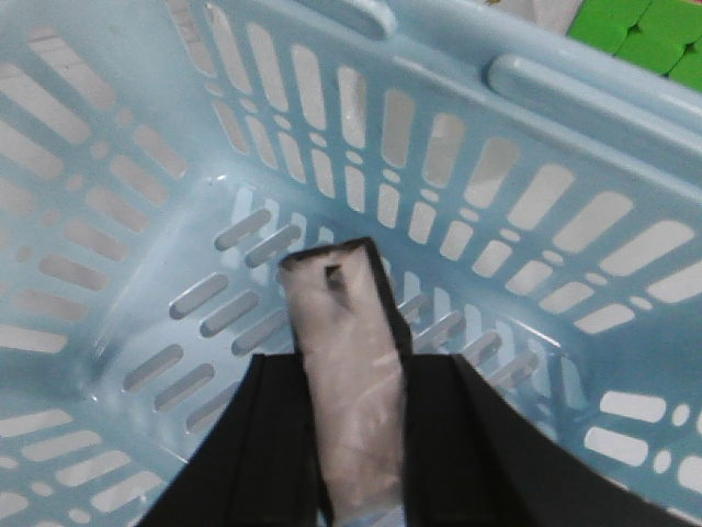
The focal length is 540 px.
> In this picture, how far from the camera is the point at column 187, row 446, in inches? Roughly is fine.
12 in
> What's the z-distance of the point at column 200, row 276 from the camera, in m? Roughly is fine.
0.32 m
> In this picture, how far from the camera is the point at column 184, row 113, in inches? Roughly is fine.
11 in
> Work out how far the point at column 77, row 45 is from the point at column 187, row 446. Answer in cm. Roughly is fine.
21 cm
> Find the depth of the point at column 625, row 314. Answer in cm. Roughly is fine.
24 cm
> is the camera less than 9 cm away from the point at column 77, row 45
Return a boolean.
false
